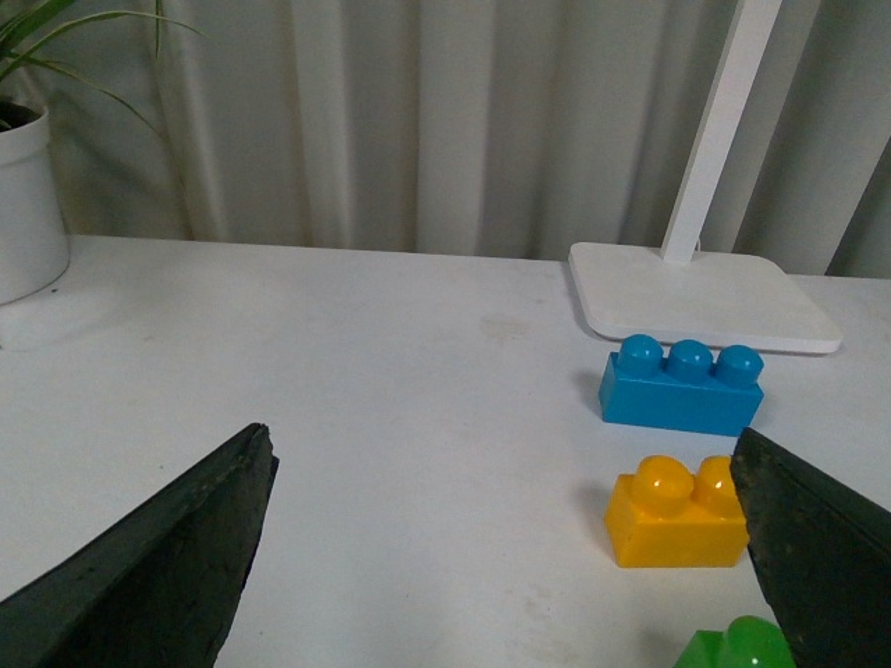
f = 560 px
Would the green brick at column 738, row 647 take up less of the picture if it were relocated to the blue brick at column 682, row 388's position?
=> yes
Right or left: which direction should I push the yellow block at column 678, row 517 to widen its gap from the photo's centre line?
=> right
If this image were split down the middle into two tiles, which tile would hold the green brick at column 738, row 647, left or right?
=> right
